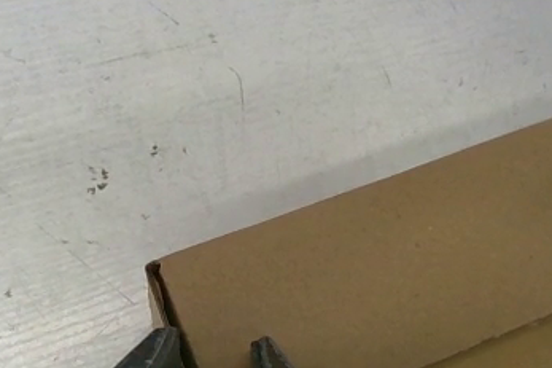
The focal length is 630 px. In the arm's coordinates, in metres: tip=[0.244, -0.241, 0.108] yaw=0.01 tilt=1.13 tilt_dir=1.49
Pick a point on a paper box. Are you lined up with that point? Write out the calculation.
Paper box: pixel (439, 300)
Going straight down, the gripper lands at: (207, 353)
Offset right in the picture ~ 0.064 m
Offset up in the picture ~ 0.016 m
Picture right, in the arm's axes = (cos(yaw), sin(yaw)) = (cos(0.01), sin(0.01)) = (1.000, 0.010)
Picture up, in the arm's axes = (-sin(yaw), cos(yaw)) = (-0.010, 1.000)
Move = offset right * picture right + offset up * picture up = 0.064 * (1.000, 0.010) + 0.016 * (-0.010, 1.000) = (0.064, 0.017) m
Target = tip + move = (0.244, -0.241) + (0.064, 0.017) = (0.308, -0.224) m
Length of the move = sqrt(0.064**2 + 0.017**2) = 0.066 m
Lined up (within 0.02 m)? 0.066 >= 0.02, so no
